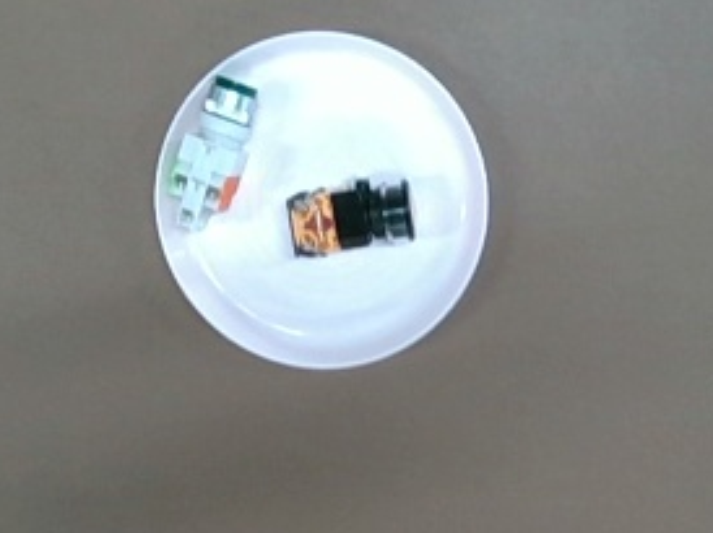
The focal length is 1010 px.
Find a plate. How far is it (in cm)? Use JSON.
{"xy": [344, 305], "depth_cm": 58.2}
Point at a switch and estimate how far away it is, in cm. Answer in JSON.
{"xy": [349, 219], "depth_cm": 54.5}
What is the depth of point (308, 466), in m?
0.608
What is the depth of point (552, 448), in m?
0.599
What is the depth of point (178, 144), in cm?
55.1
